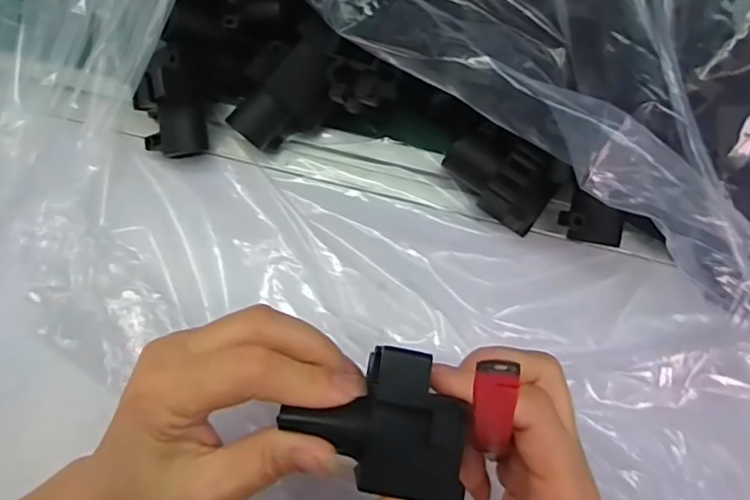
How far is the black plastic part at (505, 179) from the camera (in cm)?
35.3
